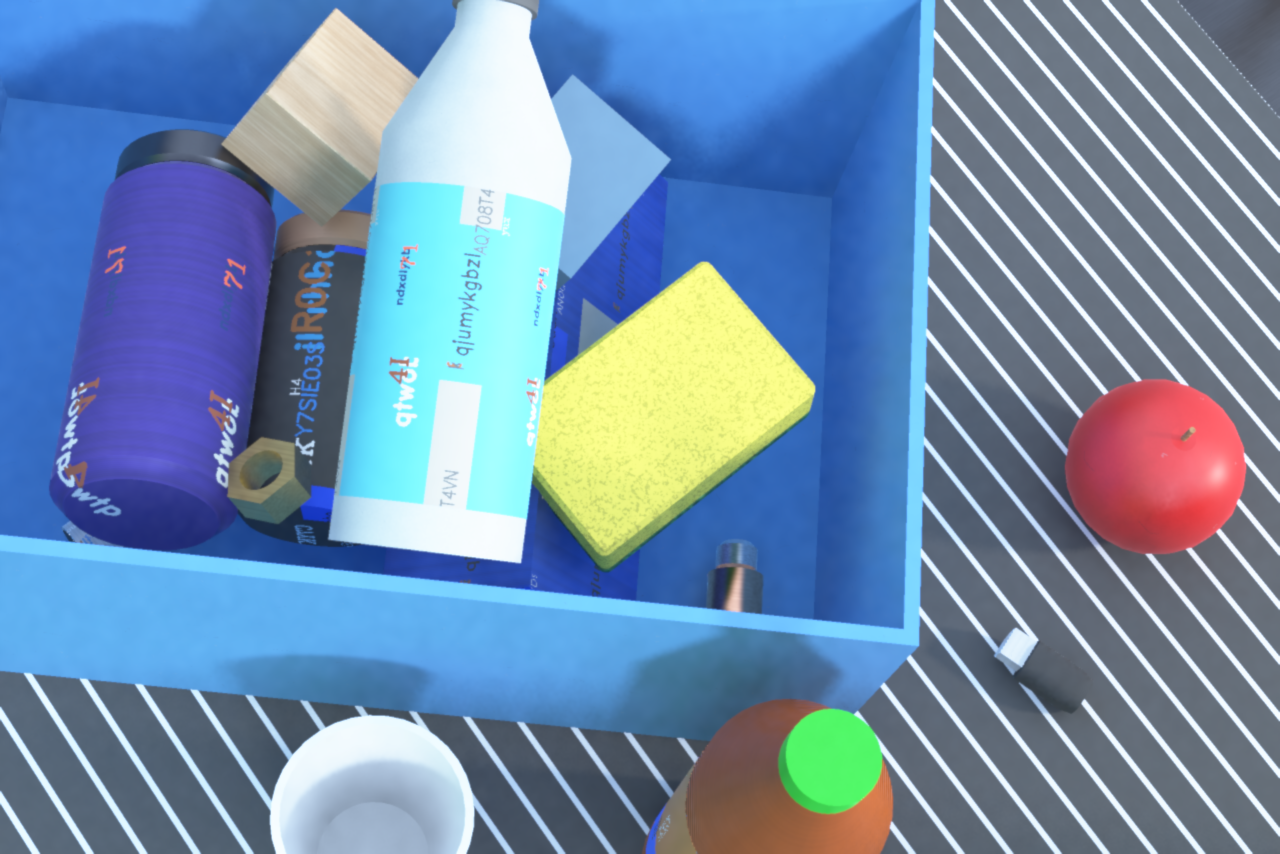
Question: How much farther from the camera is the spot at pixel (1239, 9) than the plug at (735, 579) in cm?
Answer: 130.6 cm.

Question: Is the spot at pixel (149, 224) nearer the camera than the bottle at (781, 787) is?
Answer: No.

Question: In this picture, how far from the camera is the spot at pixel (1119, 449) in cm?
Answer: 85.8 cm.

